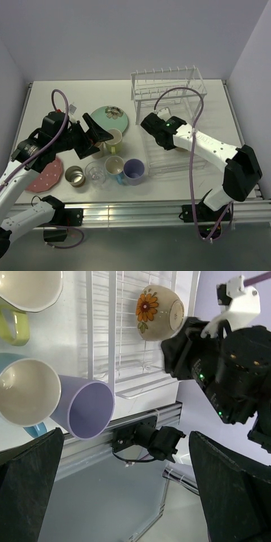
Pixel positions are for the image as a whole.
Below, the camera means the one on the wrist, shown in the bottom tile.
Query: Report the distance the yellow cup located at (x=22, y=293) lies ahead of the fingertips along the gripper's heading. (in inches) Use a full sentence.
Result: The forward distance from the fingertips along the tool axis to the yellow cup located at (x=22, y=293) is 7.5 inches.
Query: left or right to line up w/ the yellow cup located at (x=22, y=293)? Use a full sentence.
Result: In this image, the yellow cup located at (x=22, y=293) sits on the gripper's left.
